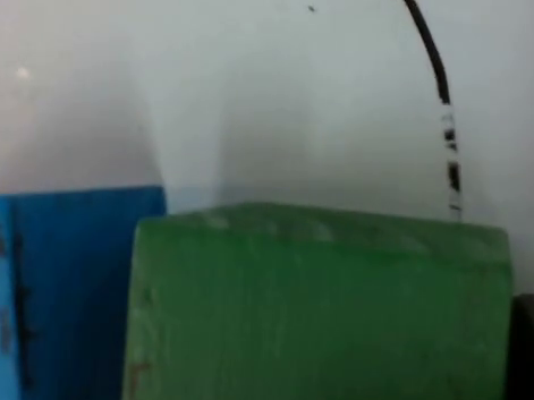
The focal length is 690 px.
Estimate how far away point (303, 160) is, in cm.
13.7
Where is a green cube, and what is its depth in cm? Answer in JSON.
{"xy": [319, 317], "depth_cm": 9.0}
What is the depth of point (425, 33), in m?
0.131
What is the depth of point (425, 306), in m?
0.088
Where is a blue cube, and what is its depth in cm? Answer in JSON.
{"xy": [42, 300], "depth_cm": 10.2}
